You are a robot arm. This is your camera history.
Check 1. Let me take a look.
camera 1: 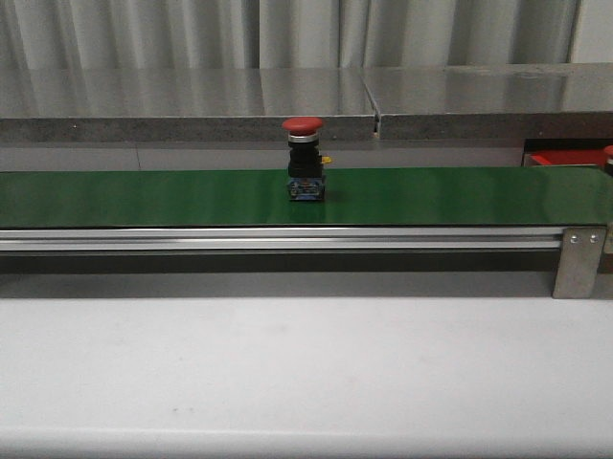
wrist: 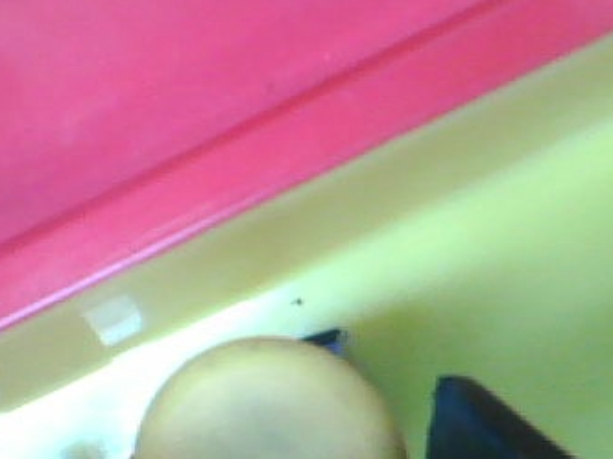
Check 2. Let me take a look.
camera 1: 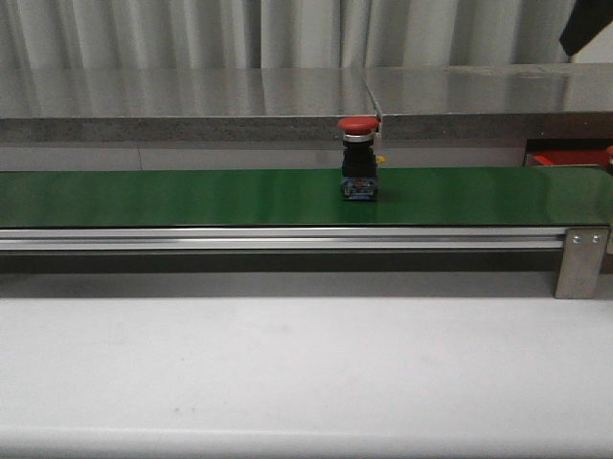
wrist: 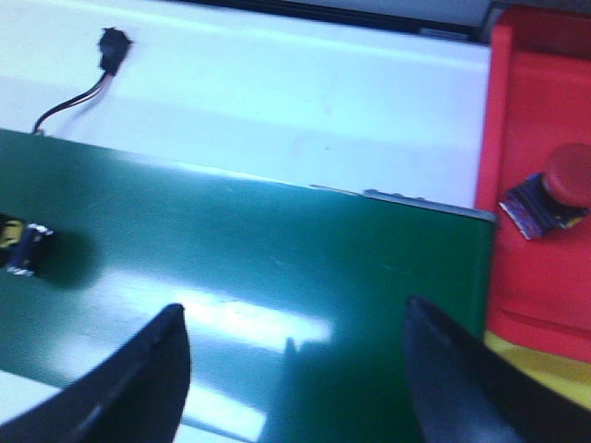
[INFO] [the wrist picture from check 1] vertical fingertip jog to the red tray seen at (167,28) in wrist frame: Up: 3.5 centimetres.
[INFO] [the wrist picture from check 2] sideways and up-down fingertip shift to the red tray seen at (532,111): Right: 18.0 centimetres, then up: 1.9 centimetres.
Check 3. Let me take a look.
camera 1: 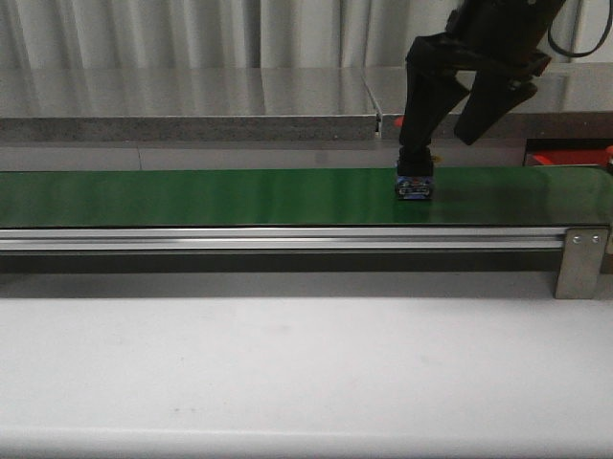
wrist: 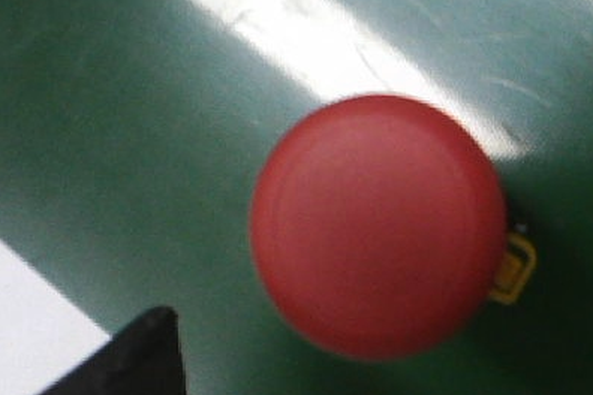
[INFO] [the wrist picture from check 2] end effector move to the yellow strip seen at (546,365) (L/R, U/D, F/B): Right: 15.6 centimetres, then down: 12.3 centimetres, then forward: 14.1 centimetres.
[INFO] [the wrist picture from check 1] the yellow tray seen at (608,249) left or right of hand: Right.
